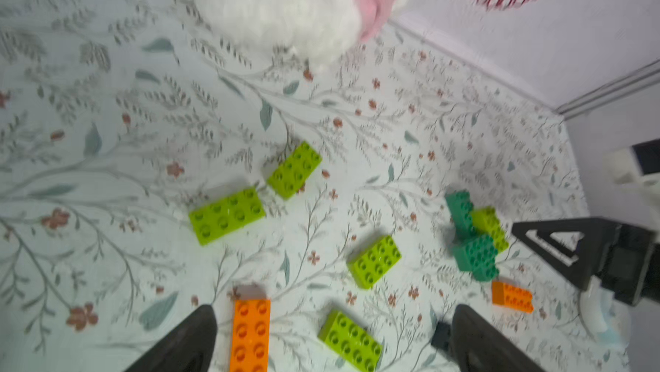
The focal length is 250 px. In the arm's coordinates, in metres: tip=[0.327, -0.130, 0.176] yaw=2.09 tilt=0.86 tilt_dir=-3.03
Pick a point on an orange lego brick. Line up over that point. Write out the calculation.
Orange lego brick: pixel (252, 312)
Spot straight below the gripper: (262, 281)
Gap right in the image ≈ -0.011 m
Gap up in the image ≈ -0.023 m
Image right, in the arm's axes = (cos(yaw), sin(yaw)) = (cos(2.09), sin(2.09)) = (-0.496, 0.868)
Image up, in the arm's axes = (-sin(yaw), cos(yaw)) = (-0.868, -0.496)
Move = gap right × image right + gap up × image up = -0.011 × (-0.496, 0.868) + (-0.023) × (-0.868, -0.496) = (0.025, 0.002) m
New position = tip + move = (0.327, -0.130) + (0.025, 0.002) = (0.352, -0.128) m
Length of the move = √(0.025² + 0.002²) = 0.025 m
Lined up to begin with (within 0.02 m)? 0.025 ≥ 0.02, so no
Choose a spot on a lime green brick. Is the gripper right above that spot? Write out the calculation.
Lime green brick: pixel (343, 335)
Spot straight below the gripper: (262, 281)
Gap right in the image ≈ 0.082 m
Gap up in the image ≈ -0.050 m
Image right, in the arm's axes = (cos(yaw), sin(yaw)) = (cos(2.09), sin(2.09)) = (-0.496, 0.868)
Image up, in the arm's axes = (-sin(yaw), cos(yaw)) = (-0.868, -0.496)
Move = gap right × image right + gap up × image up = 0.082 × (-0.496, 0.868) + (-0.050) × (-0.868, -0.496) = (0.003, 0.096) m
New position = tip + move = (0.327, -0.130) + (0.003, 0.096) = (0.330, -0.034) m
Length of the move = √(0.003² + 0.096²) = 0.096 m
Lined up (within 0.02 m)? 0.096 ≥ 0.02, so no
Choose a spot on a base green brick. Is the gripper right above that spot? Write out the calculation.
Base green brick: pixel (375, 261)
Spot straight below the gripper: (262, 281)
Gap right in the image ≈ 0.124 m
Gap up in the image ≈ 0.018 m
Image right, in the arm's axes = (cos(yaw), sin(yaw)) = (cos(2.09), sin(2.09)) = (-0.496, 0.868)
Image up, in the arm's axes = (-sin(yaw), cos(yaw)) = (-0.868, -0.496)
Move = gap right × image right + gap up × image up = 0.124 × (-0.496, 0.868) + 0.018 × (-0.868, -0.496) = (-0.077, 0.099) m
New position = tip + move = (0.327, -0.130) + (-0.077, 0.099) = (0.250, -0.031) m
Length of the move = √((-0.077)² + 0.099²) = 0.125 m
Lined up (within 0.02 m)? 0.125 ≥ 0.02, so no
